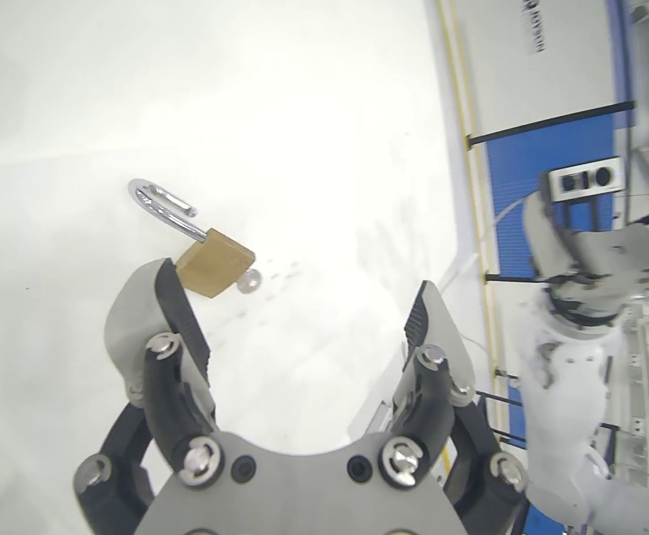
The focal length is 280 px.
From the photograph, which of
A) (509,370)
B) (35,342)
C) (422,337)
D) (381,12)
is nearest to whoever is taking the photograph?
(422,337)

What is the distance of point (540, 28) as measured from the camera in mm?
1924

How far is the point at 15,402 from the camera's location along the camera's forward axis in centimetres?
11.2

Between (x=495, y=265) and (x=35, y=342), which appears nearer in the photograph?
(x=35, y=342)

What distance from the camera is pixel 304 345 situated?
0.264 m

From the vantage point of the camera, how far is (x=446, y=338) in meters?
0.097

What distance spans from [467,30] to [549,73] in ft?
2.339

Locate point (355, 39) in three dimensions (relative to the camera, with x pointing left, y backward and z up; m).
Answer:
(-0.033, -0.298, 0.245)

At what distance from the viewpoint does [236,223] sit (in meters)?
0.201

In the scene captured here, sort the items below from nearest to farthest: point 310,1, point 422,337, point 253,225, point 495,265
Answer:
point 422,337, point 253,225, point 310,1, point 495,265

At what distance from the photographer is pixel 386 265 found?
0.377 metres

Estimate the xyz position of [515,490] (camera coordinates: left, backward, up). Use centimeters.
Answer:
(-4.8, -6.5, -5.6)

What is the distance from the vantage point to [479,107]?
2444 mm

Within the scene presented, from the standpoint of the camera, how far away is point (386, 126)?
35.6 centimetres

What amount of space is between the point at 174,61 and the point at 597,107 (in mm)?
2960

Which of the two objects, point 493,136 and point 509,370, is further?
point 509,370

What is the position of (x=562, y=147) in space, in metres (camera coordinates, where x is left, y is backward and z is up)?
(-1.925, -2.244, 0.969)

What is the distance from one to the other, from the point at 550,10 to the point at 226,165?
2.902m

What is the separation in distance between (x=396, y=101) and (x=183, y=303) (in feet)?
1.268

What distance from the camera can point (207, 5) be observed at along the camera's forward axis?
175 mm

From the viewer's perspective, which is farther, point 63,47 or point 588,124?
point 588,124

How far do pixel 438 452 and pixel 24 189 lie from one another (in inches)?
7.59

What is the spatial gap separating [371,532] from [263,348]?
188mm
